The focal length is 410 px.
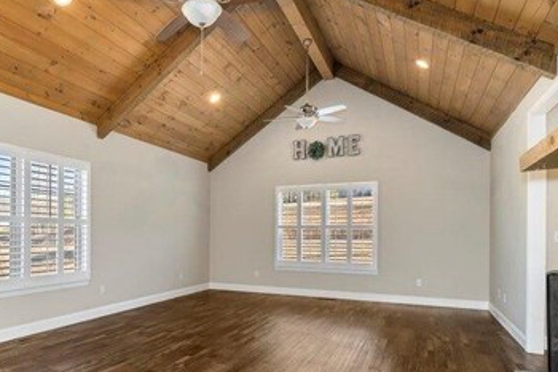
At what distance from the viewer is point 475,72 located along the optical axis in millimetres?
5048

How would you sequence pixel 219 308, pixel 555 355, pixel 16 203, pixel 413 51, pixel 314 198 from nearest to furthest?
1. pixel 555 355
2. pixel 16 203
3. pixel 413 51
4. pixel 219 308
5. pixel 314 198

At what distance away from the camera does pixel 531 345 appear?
14.4 feet

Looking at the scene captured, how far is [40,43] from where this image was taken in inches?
166

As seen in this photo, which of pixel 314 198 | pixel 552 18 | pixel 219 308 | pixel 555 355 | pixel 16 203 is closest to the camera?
pixel 555 355

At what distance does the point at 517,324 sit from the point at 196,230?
5533 millimetres

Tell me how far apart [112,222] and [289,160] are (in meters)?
3.69

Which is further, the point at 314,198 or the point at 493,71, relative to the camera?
the point at 314,198

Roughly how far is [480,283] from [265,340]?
4.08 m

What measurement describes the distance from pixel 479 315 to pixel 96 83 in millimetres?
6335

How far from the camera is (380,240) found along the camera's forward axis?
7482mm

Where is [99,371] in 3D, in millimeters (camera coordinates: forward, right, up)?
(3352, -1621, -1666)

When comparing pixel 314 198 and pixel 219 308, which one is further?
pixel 314 198

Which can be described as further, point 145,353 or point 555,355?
point 145,353

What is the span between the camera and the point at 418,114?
735cm

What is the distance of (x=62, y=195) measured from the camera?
510cm

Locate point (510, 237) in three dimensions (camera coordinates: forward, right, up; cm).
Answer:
(531, 279, -67)

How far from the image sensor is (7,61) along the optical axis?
13.7ft

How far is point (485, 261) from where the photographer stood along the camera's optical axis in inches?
270

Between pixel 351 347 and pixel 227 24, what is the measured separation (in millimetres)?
3489

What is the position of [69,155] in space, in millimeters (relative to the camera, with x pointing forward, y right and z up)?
(5264, -2827, 388)

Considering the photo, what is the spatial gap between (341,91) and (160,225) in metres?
4.12

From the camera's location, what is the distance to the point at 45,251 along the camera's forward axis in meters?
4.79
